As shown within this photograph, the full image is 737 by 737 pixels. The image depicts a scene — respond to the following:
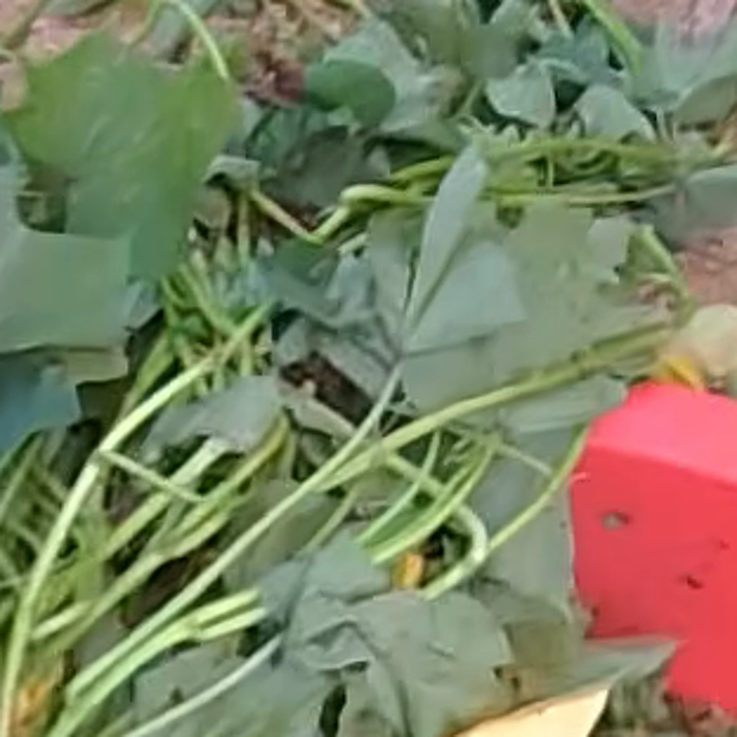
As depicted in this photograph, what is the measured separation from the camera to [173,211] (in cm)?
51.1

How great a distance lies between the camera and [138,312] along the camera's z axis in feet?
1.741

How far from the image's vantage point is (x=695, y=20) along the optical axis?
85.6 cm

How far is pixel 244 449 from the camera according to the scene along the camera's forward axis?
0.443 metres

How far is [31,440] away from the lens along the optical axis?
18.49 inches

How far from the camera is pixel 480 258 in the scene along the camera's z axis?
1.613 ft

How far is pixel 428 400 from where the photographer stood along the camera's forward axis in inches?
19.76

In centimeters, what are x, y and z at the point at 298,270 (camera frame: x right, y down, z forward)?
(-2.6, -3.6, 49.2)

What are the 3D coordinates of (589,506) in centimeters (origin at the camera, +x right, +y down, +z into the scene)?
(9.6, 6.0, 57.5)

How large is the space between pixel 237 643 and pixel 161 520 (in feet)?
0.160

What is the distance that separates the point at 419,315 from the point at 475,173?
2.20 inches

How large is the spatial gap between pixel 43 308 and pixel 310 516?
0.121 metres

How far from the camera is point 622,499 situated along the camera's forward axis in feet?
1.845

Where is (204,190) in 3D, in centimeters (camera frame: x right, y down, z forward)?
(-6.5, -7.0, 52.2)

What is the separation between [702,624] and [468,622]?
0.135 m

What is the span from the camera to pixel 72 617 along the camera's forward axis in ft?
1.439

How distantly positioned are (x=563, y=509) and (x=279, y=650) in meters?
0.150
